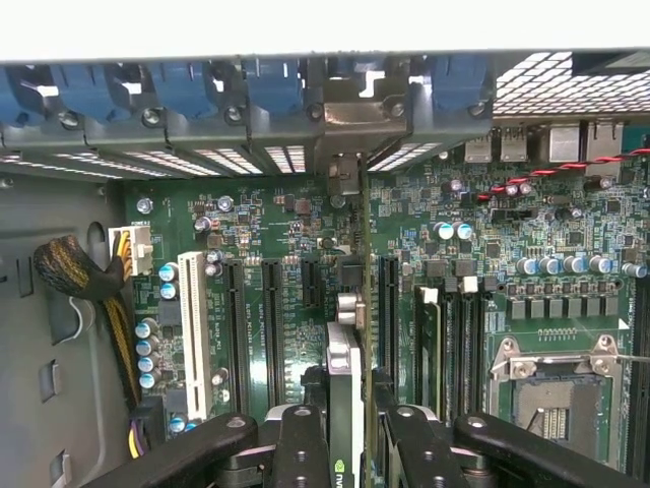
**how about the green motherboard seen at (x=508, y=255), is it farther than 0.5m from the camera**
No

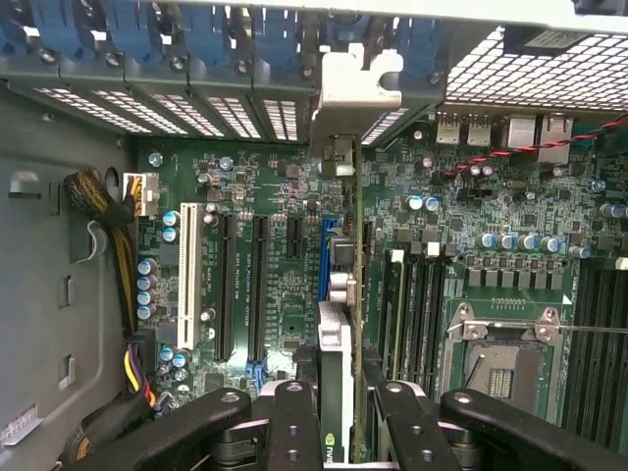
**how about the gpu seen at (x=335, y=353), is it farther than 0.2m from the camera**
No

